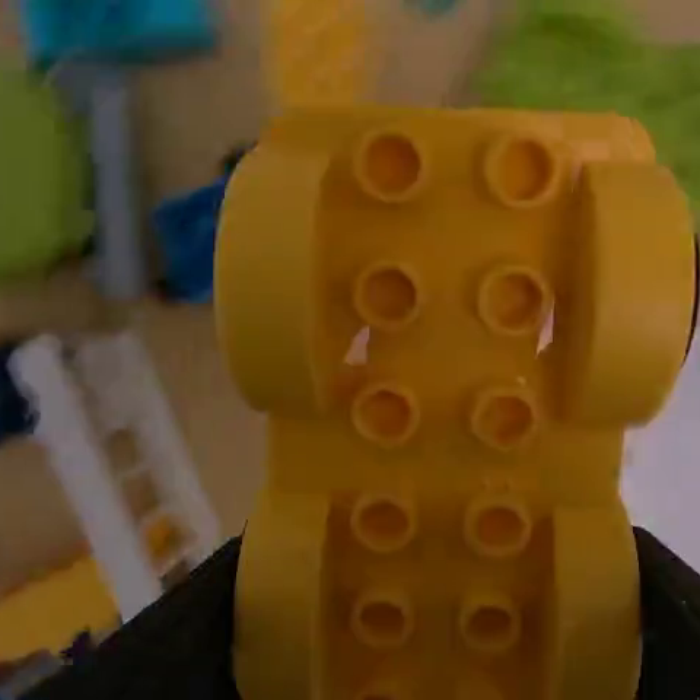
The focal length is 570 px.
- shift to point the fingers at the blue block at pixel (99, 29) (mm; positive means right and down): -107, -87
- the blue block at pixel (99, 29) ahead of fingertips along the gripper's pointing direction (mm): 137
